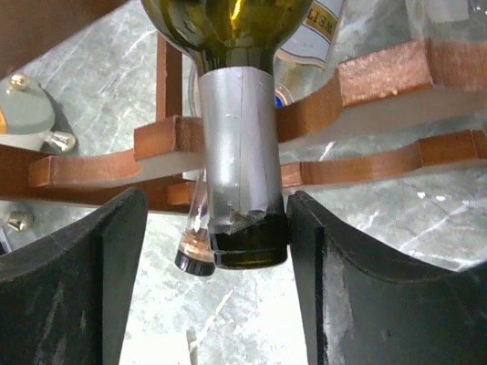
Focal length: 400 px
Q1. Could you work out how far sideways the hand has to go to line up with the green wine bottle, in cm? Use a full sentence.
A1. The horizontal offset in the image from the tool tip to the green wine bottle is 0.4 cm right.

Q2. Would the gripper still be short of the green wine bottle after advancing 2.1 cm in the direction it points?
A2. yes

